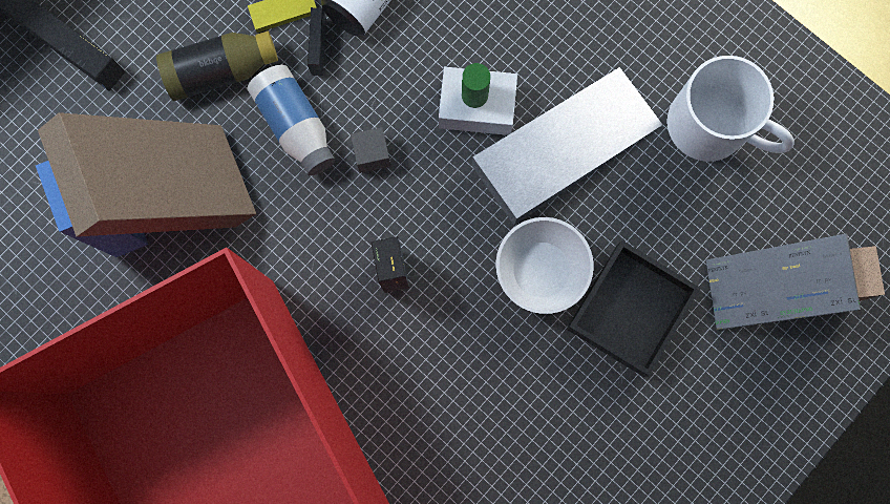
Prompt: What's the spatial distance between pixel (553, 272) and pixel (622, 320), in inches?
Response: 3.1 inches

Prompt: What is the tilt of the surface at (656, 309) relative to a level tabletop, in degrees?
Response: 0°

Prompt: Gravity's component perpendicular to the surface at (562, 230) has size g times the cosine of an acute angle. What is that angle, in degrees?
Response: 64°

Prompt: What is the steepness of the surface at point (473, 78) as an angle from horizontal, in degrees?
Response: 0°

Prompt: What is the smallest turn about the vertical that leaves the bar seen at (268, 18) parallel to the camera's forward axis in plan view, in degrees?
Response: 73°

